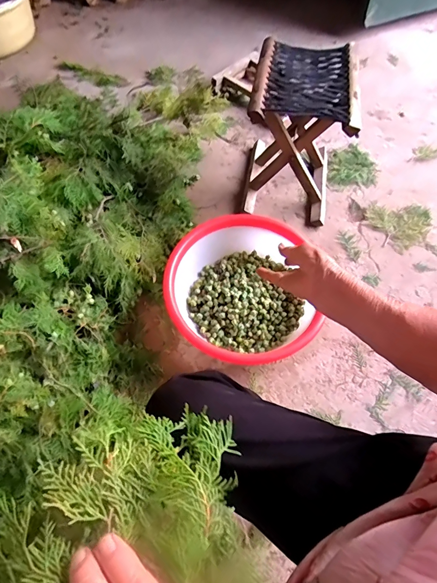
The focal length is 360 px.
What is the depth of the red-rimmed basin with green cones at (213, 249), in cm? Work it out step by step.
Opposite edges: (168, 313), (322, 314)
Actual size ≈ 36.4 cm
Size in pixels = sqrt((322 - 168)^2 + (314 - 313)^2) = 154 px
Depth = focal length * actual size / size in pixels = 360 * 36.4 / 154 = 85.1 cm
